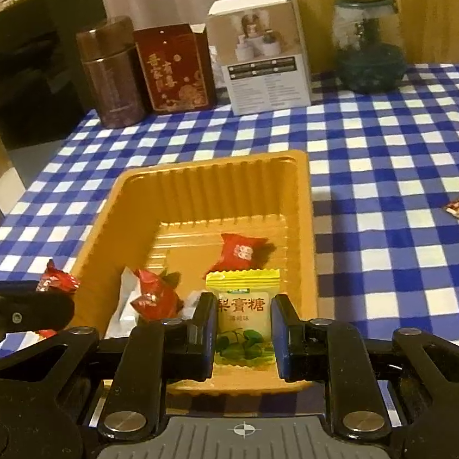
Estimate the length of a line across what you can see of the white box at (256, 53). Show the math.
Actual size ~ 14.1 cm
Endpoints: (216, 61), (304, 45)
Size in pixels = sqrt((304 - 216)**2 + (61 - 45)**2) = 89 px
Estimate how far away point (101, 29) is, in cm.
62.9
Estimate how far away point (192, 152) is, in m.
0.60
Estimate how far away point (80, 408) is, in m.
0.07
